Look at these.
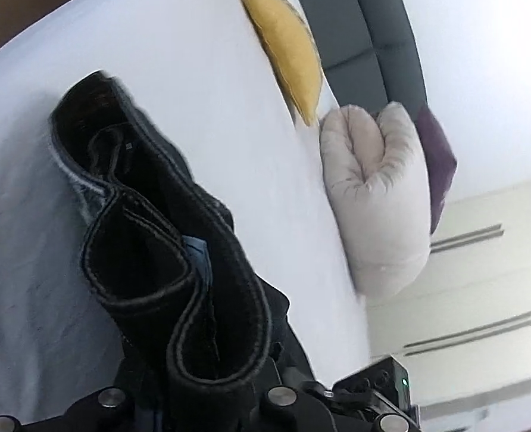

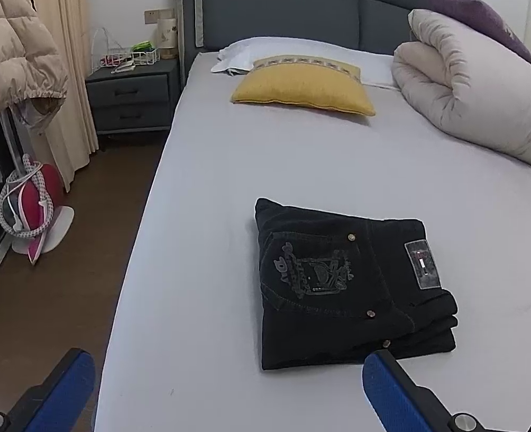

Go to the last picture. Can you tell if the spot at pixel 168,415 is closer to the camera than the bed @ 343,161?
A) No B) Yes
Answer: B) Yes
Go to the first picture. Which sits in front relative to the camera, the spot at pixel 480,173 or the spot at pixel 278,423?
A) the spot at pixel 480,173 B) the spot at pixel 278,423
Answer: B) the spot at pixel 278,423
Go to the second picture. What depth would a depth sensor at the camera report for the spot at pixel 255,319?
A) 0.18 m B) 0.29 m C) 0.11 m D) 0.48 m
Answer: B) 0.29 m
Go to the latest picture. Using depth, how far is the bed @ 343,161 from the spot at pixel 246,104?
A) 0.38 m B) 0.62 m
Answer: A) 0.38 m
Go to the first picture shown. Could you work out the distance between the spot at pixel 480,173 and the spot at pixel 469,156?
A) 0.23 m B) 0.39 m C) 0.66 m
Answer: A) 0.23 m
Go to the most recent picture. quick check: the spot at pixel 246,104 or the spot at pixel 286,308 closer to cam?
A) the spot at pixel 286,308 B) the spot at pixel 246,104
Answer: A) the spot at pixel 286,308
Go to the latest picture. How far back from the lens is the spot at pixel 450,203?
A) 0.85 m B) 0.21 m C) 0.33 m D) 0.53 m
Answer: D) 0.53 m
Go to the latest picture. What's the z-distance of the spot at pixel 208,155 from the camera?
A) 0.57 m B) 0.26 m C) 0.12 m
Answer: A) 0.57 m
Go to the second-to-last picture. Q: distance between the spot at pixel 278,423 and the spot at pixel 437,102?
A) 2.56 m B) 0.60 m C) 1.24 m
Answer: A) 2.56 m
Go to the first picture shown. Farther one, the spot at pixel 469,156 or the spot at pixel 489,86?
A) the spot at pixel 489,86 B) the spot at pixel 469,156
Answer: B) the spot at pixel 469,156
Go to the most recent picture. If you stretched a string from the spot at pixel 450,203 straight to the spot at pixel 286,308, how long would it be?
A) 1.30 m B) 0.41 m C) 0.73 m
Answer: B) 0.41 m
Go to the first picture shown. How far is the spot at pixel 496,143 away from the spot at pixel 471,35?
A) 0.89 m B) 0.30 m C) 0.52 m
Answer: A) 0.89 m
